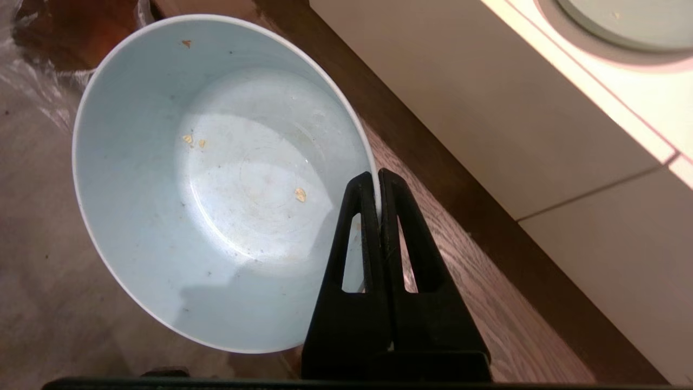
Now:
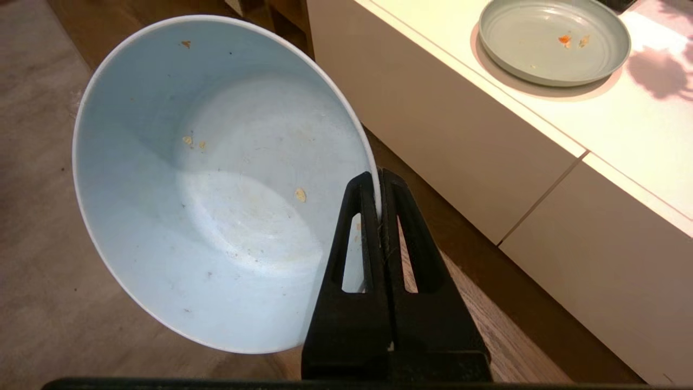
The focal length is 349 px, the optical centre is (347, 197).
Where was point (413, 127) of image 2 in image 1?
[430, 78]
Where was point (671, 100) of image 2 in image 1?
out of view
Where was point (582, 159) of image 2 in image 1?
[669, 166]
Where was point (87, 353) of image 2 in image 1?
[70, 324]
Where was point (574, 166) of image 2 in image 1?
[653, 171]
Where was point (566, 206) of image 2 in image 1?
[621, 208]
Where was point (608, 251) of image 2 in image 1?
[664, 264]
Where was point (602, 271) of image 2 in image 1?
[647, 278]
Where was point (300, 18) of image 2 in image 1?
out of view
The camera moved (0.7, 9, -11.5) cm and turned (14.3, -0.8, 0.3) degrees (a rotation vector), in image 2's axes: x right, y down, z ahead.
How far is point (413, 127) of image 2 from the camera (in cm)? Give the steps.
Match in image 1: (430, 78)
Lens distortion: small
Corrected for the turn = (430, 78) rotated by (-14.3, 0.8, -0.3) degrees = (430, 169)
Disparity in y = 169 - 127 = 42 px
Pixels from centre = 169 - 197 = -28 px
Depth = (focal length * move down - pixels from centre * move ahead) / disparity = (349 * 9 - (-28) * (-11.5)) / 42 = (3141 - 322) / 42 = 2819 / 42 = 67.1 cm
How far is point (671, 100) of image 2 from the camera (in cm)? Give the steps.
Match in image 1: out of view, so can't triangulate
Depth: about 44.7 cm
